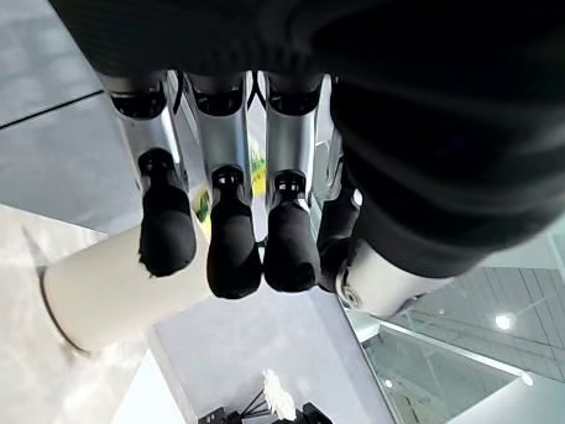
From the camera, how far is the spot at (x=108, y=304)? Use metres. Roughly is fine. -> about 0.25 metres
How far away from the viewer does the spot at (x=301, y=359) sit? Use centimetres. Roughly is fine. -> about 62 centimetres
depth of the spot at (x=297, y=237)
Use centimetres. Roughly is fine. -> about 11 centimetres
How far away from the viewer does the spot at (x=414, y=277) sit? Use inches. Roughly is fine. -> about 3 inches
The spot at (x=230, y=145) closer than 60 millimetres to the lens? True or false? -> false
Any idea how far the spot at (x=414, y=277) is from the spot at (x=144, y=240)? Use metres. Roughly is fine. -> about 0.08 metres
